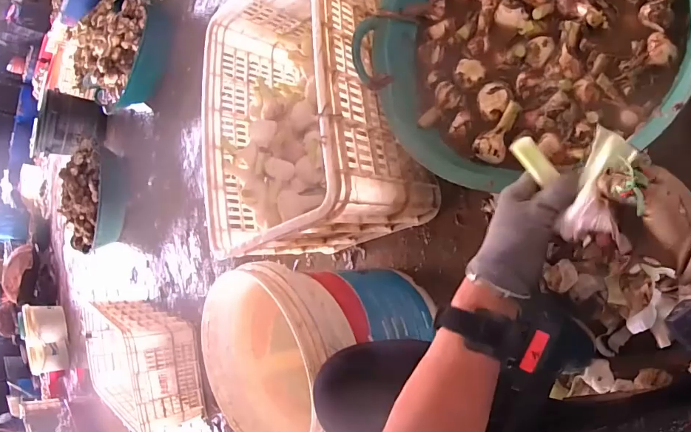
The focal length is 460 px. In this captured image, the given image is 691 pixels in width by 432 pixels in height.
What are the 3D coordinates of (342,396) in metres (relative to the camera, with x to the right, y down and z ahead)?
(-0.015, 0.195, 0.479)

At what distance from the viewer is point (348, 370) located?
1.560 ft

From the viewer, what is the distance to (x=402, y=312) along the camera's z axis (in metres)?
0.732

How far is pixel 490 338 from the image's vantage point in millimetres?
356

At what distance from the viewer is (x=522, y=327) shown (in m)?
0.369

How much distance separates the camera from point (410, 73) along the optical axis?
72.3 cm

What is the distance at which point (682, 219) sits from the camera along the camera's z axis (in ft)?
0.908

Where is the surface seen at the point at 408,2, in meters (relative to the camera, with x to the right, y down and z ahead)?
(0.088, -0.368, 0.732)

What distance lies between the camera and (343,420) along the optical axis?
1.572 ft

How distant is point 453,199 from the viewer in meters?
0.819

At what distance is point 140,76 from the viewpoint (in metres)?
1.985
